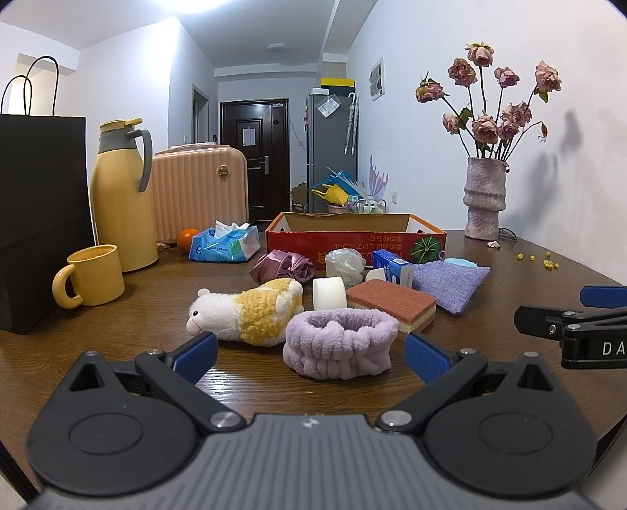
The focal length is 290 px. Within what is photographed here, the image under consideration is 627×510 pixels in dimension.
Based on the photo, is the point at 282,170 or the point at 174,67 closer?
the point at 174,67

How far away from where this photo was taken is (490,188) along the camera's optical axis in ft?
2.292

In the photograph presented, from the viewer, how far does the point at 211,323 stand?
28.7 centimetres

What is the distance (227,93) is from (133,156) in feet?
15.544

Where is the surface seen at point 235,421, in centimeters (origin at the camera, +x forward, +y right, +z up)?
(6.0, -1.8, -3.7)

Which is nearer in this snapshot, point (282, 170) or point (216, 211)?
point (216, 211)

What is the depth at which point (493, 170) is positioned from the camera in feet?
2.240

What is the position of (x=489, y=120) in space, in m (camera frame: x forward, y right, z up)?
(0.544, 0.420, 0.335)

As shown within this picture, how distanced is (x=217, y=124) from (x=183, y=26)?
2102 millimetres

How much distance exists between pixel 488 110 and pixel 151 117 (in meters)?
2.876

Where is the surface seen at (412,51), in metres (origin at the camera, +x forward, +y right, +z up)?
(1.462, 0.646, 1.359)

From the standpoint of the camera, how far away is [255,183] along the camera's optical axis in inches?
190.24

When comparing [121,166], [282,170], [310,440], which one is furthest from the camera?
[282,170]

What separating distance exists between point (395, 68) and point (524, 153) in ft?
4.872

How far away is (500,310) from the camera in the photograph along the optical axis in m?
0.361

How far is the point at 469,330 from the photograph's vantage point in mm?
317

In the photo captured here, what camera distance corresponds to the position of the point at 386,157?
222.0cm

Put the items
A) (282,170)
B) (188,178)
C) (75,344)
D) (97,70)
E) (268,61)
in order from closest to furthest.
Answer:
(75,344) < (188,178) < (97,70) < (268,61) < (282,170)

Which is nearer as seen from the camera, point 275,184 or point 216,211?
point 216,211

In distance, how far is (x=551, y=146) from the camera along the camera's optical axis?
2.023 ft

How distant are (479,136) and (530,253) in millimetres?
342

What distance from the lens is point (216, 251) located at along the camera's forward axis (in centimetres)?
56.2

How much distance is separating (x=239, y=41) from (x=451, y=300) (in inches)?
164.29
